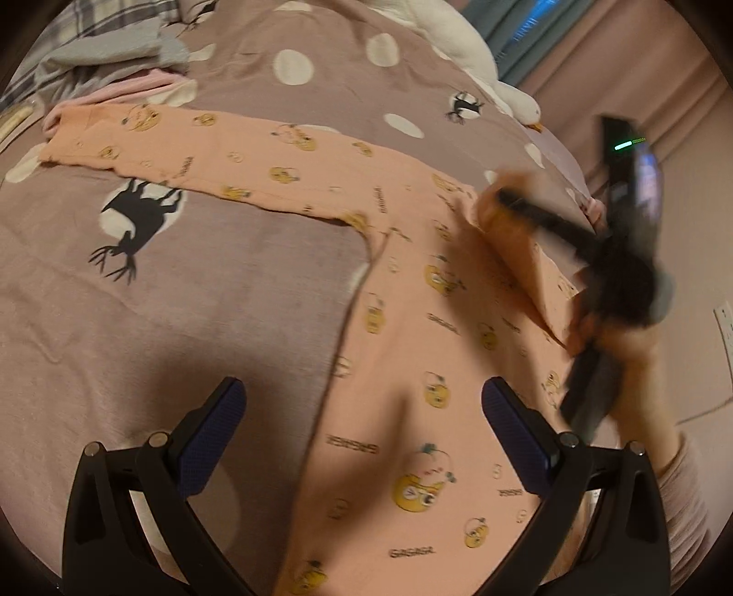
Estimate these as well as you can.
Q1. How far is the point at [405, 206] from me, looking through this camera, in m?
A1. approximately 0.264 m

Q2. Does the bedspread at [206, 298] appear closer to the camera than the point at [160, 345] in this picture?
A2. no

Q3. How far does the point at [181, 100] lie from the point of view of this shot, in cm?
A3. approximately 20.0 cm

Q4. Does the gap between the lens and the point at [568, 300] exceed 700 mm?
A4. no

